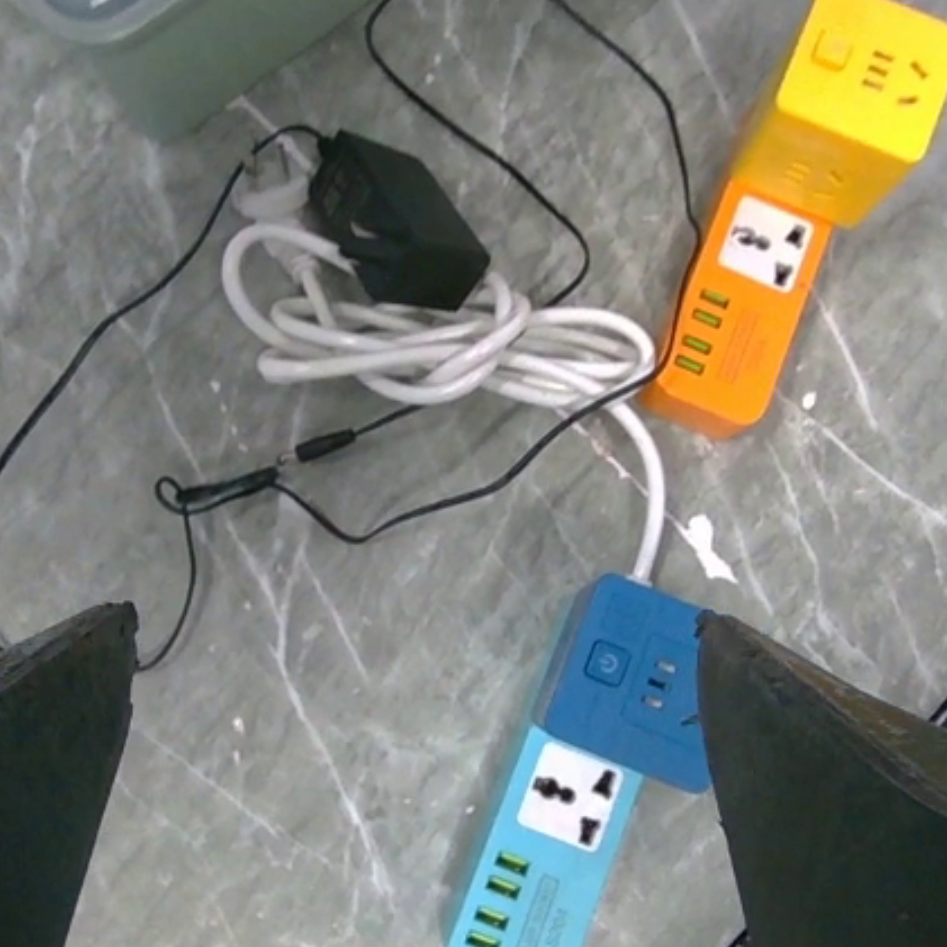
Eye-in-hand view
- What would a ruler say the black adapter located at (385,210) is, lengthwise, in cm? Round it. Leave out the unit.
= 9
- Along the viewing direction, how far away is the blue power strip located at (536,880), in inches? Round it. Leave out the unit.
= 15
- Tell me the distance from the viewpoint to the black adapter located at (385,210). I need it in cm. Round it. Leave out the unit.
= 37
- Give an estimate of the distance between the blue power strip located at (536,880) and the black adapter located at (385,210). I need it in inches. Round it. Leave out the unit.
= 10
